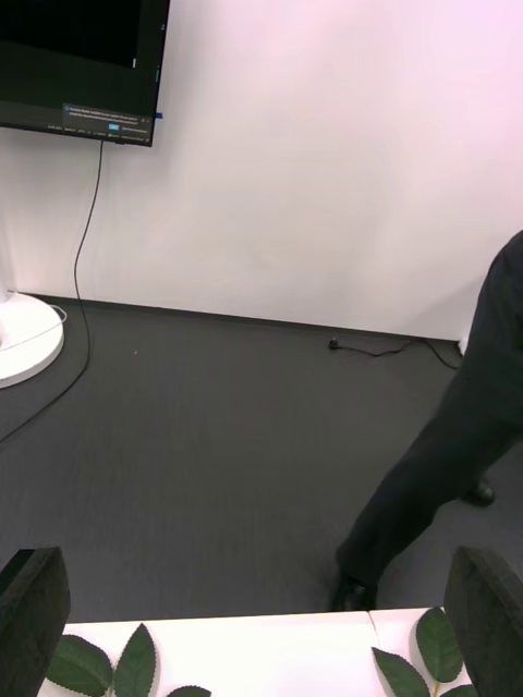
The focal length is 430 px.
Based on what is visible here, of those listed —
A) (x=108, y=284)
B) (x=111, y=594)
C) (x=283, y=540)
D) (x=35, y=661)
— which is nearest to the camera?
(x=35, y=661)

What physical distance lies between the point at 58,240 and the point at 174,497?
3.672 ft

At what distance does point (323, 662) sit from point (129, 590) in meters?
0.843

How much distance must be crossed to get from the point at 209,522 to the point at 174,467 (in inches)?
8.31

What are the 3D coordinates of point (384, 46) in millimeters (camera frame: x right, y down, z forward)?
(409, -994, 1386)

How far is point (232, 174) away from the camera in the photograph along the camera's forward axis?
1.597 metres

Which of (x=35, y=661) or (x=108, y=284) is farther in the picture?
(x=108, y=284)

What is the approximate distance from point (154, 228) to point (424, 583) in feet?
5.087

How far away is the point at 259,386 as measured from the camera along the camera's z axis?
1.731 metres

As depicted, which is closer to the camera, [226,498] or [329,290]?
[226,498]

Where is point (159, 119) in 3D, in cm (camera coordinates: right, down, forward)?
(-33.8, -78.2, 144.2)

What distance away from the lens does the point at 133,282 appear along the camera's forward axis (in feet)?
6.068

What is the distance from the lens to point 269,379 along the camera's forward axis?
5.820 ft

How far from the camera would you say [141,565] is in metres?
1.110

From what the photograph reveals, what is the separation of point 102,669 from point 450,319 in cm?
224.4

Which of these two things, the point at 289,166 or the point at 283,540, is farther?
the point at 289,166

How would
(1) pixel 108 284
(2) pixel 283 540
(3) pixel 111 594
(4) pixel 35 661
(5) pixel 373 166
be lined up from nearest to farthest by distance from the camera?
1. (4) pixel 35 661
2. (3) pixel 111 594
3. (2) pixel 283 540
4. (5) pixel 373 166
5. (1) pixel 108 284

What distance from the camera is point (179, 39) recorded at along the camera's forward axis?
1.303 meters

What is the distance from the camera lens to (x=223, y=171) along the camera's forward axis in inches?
62.34

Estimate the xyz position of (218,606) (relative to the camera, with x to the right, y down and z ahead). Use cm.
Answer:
(-10.4, 65.7, 107.9)

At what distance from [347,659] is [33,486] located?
3.604ft

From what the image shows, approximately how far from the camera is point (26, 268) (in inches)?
69.32

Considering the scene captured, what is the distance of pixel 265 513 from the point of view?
1.303 metres
